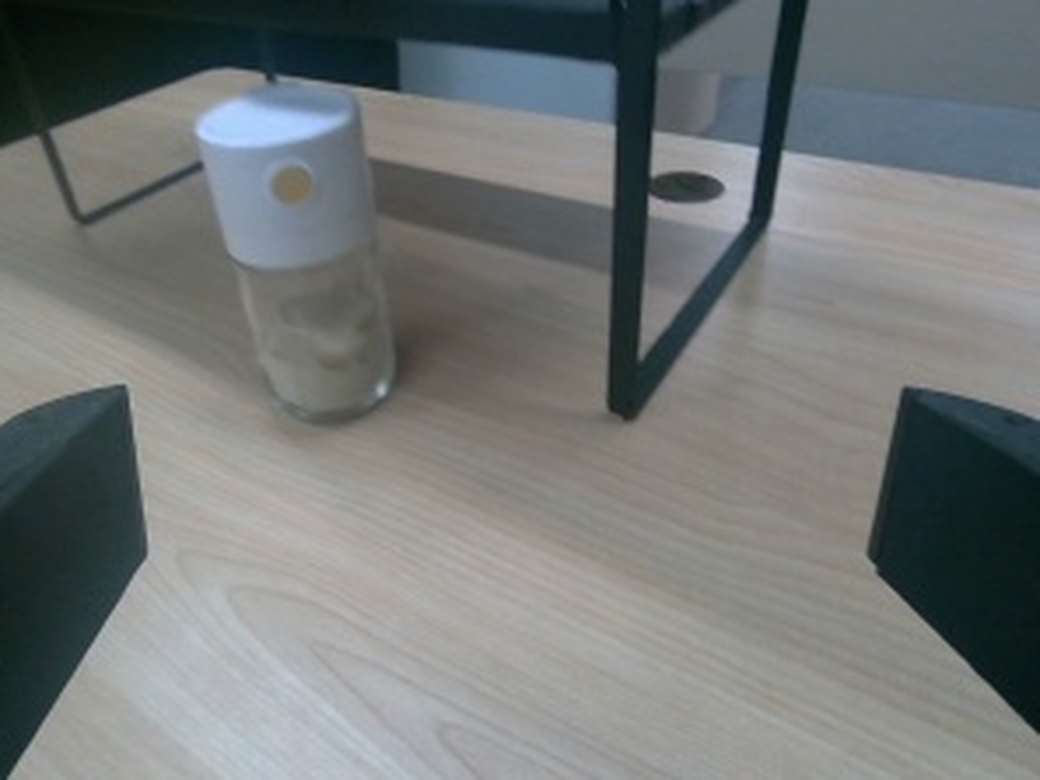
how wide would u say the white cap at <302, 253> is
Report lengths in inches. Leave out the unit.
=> 2.7
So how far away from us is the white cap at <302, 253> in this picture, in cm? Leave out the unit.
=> 34.2
